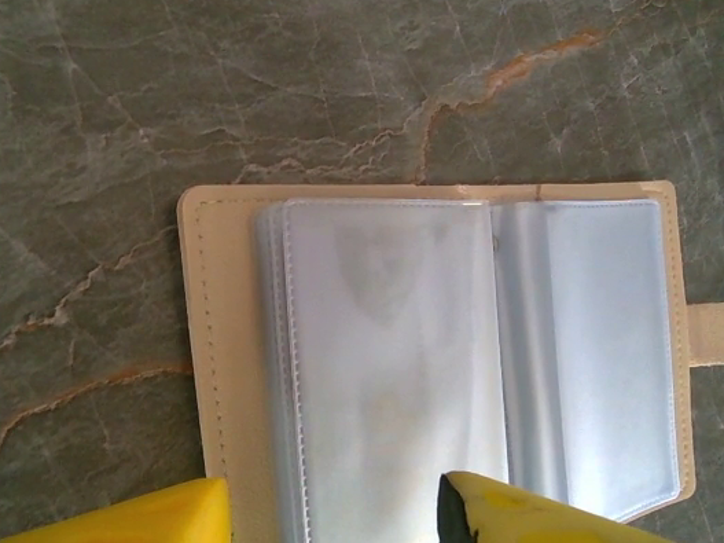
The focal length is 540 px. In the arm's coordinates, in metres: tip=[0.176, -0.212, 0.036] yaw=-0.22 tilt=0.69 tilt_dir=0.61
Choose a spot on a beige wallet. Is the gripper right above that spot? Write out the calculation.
Beige wallet: pixel (710, 334)
Where the gripper would land: (284, 474)
Error right in the image ≈ 0.153 m
Error up in the image ≈ 0.025 m
Image right, in the arm's axes = (cos(yaw), sin(yaw)) = (cos(-0.22), sin(-0.22)) = (0.976, -0.218)
Image up, in the arm's axes = (-sin(yaw), cos(yaw)) = (0.218, 0.976)
Move = error right × image right + error up × image up = 0.153 × (0.976, -0.218) + 0.025 × (0.218, 0.976) = (0.155, -0.009) m
New position = tip + move = (0.176, -0.212) + (0.155, -0.009) = (0.331, -0.221) m
Length of the move = √(0.155² + (-0.009)²) = 0.155 m
Lined up (within 0.02 m)? 0.155 ≥ 0.02, so no
